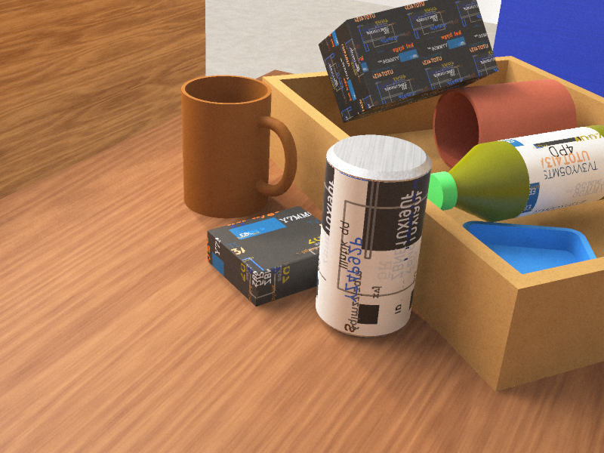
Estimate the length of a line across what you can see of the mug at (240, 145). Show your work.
True size ≈ 9.6 cm
Endpoints: (183, 147), (295, 145)
Apparent size = √((295 − 183)² + (147 − 145)²) = 112 px
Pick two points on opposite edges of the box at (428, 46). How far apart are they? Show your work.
True size ≈ 14.8 cm
Endpoints: (328, 76), (485, 30)
Apparent size = √((485 − 328)² + (76 − 30)²) = 164 px
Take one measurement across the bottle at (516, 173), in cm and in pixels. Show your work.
True size ≈ 6.2 cm
Endpoints: (511, 138), (524, 215)
Apparent size = √((524 − 511)² + (215 − 138)²) = 78 px
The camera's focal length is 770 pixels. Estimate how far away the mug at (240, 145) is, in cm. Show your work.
Depth = focal length × true size ÷ apparent size = 770 × 9.6 ÷ 112 = 66.0 cm
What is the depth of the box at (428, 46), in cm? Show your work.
Depth = focal length × true size ÷ apparent size = 770 × 14.8 ÷ 164 = 69.5 cm
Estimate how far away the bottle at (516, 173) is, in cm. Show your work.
Depth = focal length × true size ÷ apparent size = 770 × 6.2 ÷ 78 = 61.2 cm
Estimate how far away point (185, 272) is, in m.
0.575
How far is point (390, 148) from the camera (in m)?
0.488
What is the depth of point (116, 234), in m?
0.619
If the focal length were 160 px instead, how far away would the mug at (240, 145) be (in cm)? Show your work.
Depth = focal length × true size ÷ apparent size = 160 × 9.6 ÷ 112 = 13.7 cm
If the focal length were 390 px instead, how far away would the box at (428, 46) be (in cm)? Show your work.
Depth = focal length × true size ÷ apparent size = 390 × 14.8 ÷ 164 = 35.2 cm
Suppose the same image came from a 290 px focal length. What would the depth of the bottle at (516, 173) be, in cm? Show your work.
Depth = focal length × true size ÷ apparent size = 290 × 6.2 ÷ 78 = 23.1 cm
